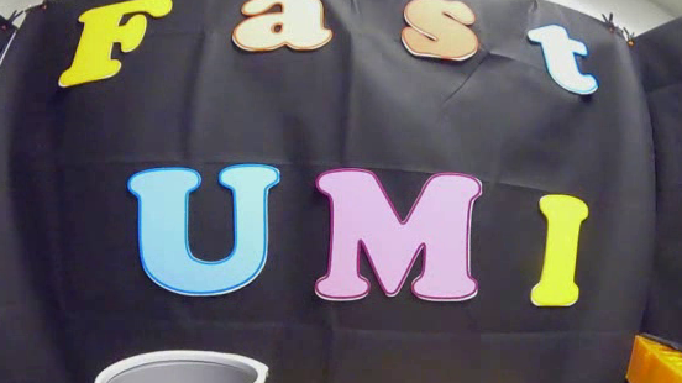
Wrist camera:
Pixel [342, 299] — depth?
Its depth is about 31.2 in.
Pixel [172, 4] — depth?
Its depth is about 39.2 in.
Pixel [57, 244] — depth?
Its depth is about 30.0 in.
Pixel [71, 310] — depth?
Its depth is about 28.5 in.
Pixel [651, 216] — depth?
Its depth is about 36.4 in.
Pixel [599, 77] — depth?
Its depth is about 41.1 in.
